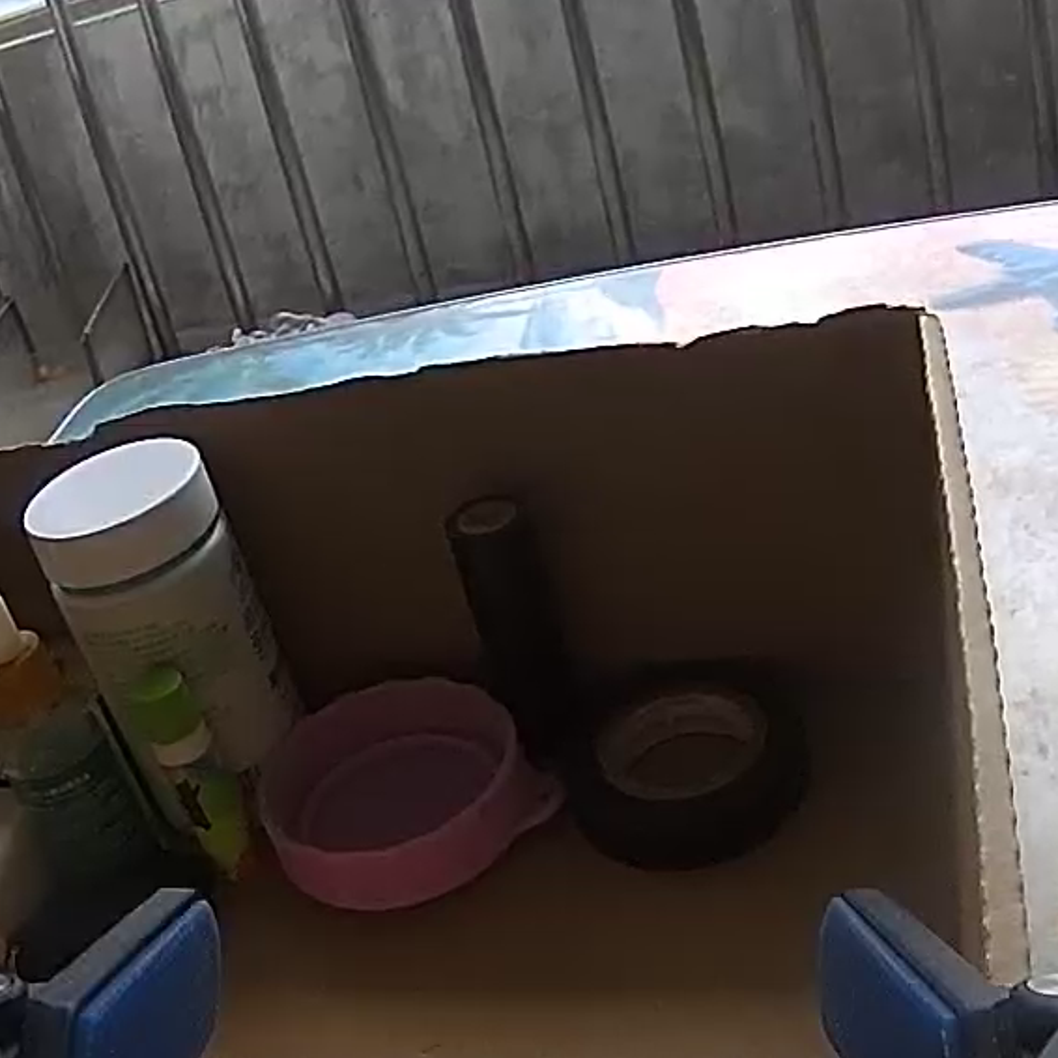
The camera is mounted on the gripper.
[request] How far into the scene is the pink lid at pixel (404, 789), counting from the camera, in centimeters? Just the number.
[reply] 41.8
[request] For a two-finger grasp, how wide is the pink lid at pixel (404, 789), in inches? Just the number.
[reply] 3.1
